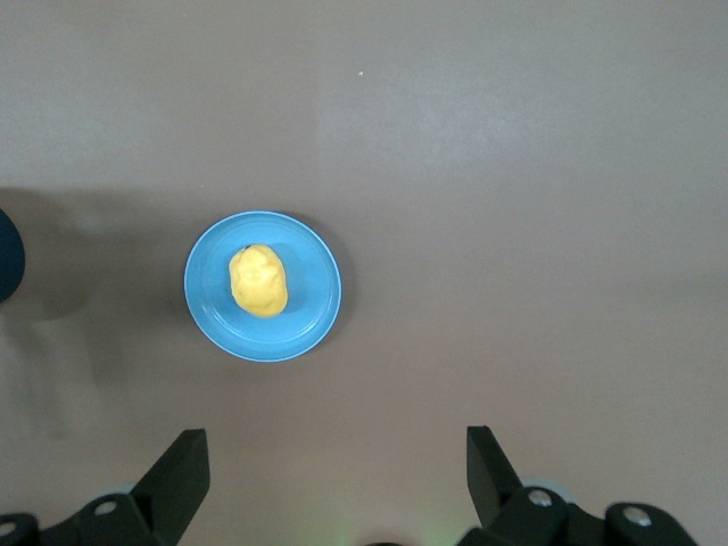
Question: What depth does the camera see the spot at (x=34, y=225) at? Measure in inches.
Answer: The spot at (x=34, y=225) sits about 21.9in away.

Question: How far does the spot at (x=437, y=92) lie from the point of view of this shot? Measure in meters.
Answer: I'd say 0.518m.

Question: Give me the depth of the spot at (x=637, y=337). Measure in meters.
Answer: It's about 0.593m away.

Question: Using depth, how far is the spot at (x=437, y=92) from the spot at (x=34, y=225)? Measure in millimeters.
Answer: About 531mm apart.

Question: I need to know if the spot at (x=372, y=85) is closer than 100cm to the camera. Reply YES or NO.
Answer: YES

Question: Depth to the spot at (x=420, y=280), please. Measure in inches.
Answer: Around 22.6in.

